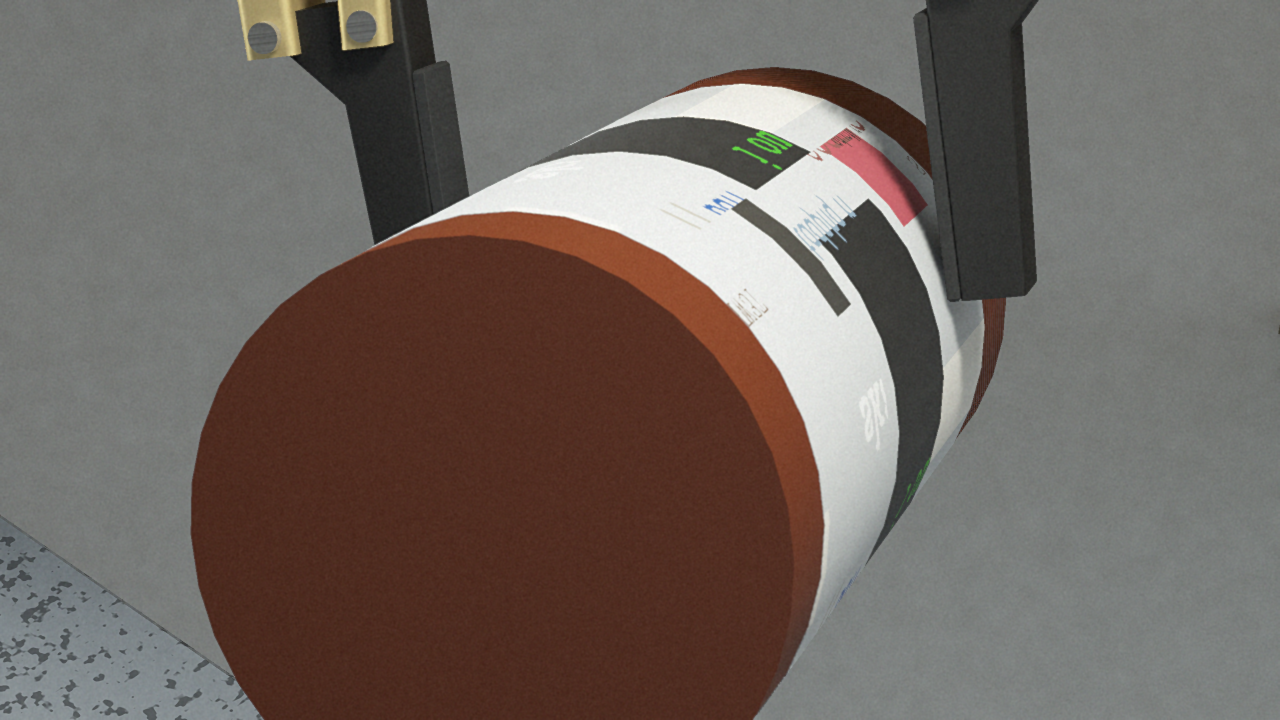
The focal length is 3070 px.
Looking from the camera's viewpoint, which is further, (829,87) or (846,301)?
(829,87)

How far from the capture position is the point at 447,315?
13.06 inches

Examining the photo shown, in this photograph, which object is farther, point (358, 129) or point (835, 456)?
point (358, 129)

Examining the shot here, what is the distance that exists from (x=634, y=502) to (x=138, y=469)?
1.792 m

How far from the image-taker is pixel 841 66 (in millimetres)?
2457

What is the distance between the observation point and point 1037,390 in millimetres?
2157

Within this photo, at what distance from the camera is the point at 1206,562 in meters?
2.026

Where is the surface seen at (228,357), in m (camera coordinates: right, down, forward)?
(-0.292, -0.002, 2.179)

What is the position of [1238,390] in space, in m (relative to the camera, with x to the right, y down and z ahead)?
(0.421, 0.021, 2.158)

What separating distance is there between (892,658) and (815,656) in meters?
0.049

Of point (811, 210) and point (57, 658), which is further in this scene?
point (57, 658)

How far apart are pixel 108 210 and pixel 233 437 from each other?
2.001m

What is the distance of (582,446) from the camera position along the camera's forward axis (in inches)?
13.02

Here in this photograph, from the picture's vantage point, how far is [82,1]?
2.521 meters

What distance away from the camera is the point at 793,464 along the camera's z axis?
33.2 cm

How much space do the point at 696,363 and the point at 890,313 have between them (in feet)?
0.223

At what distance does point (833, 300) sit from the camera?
369 mm
